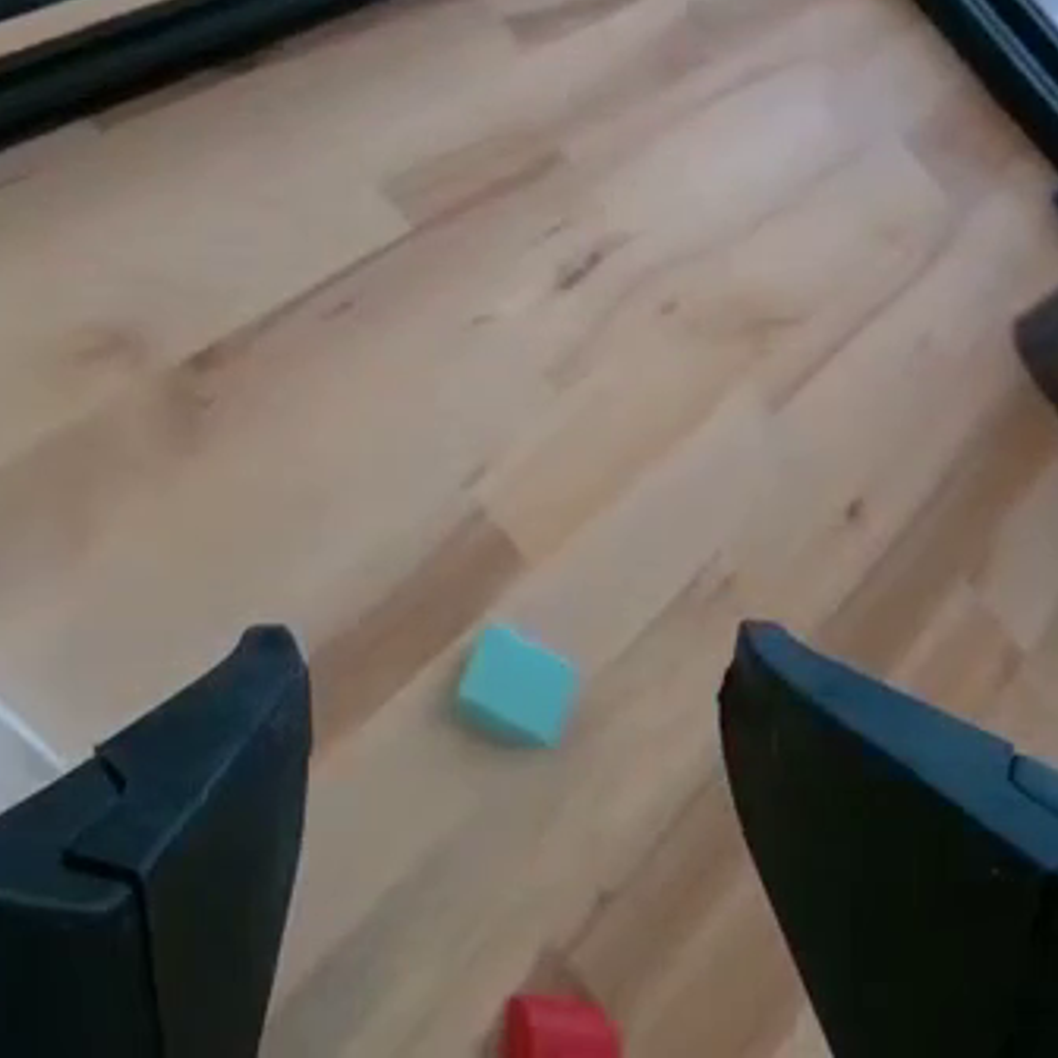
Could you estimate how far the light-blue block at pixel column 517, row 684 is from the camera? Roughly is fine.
13 inches

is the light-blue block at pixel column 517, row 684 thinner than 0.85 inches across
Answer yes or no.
no

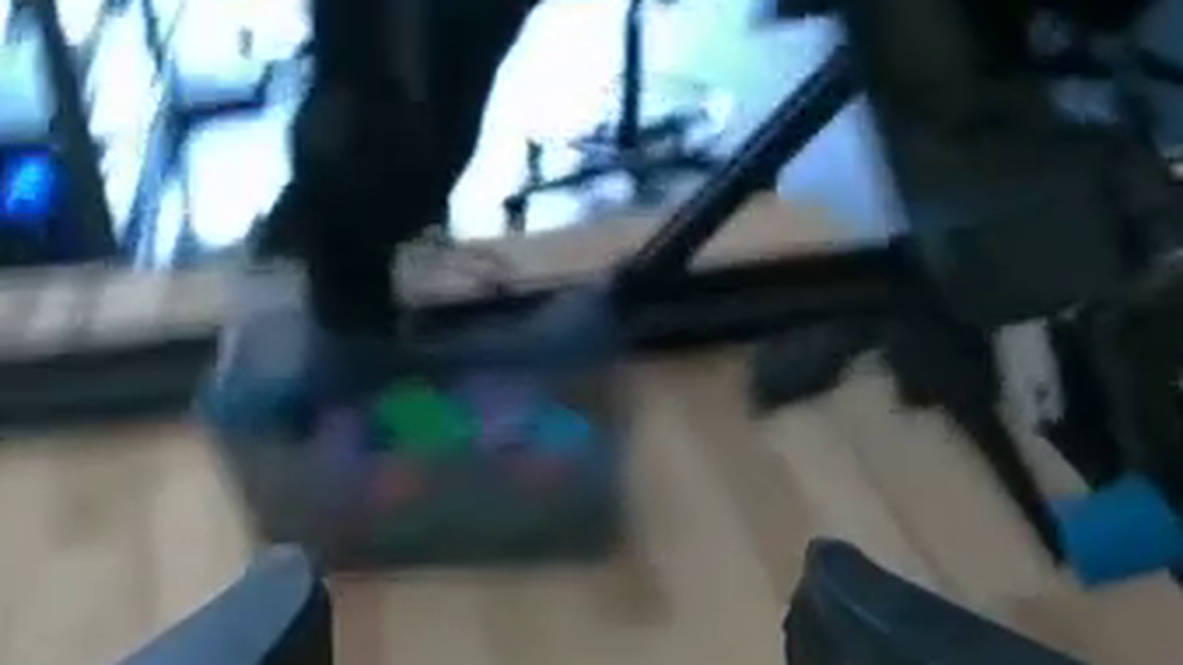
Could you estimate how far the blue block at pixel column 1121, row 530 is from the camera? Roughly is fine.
13 inches

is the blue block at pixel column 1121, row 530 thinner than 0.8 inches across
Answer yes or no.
no

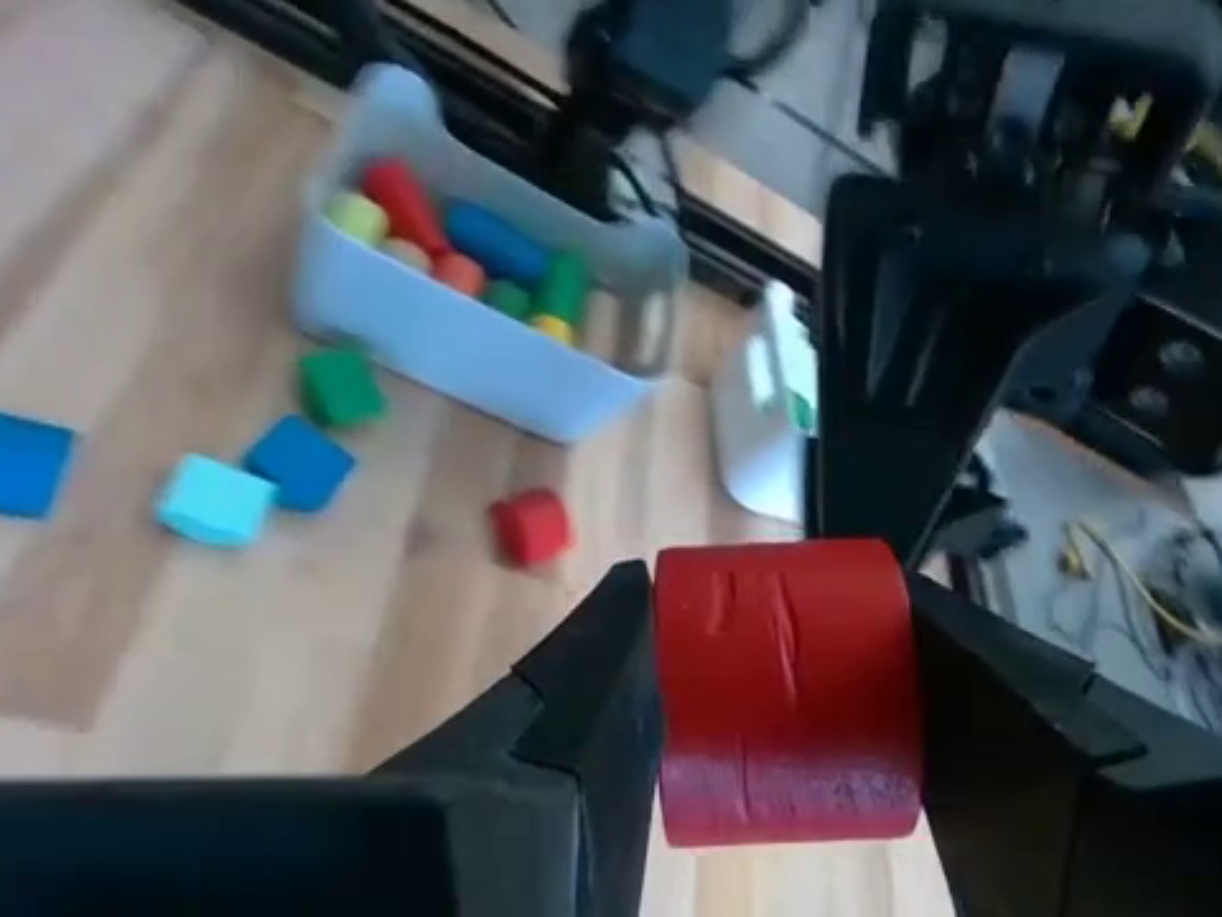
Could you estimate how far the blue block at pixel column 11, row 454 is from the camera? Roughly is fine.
12 inches

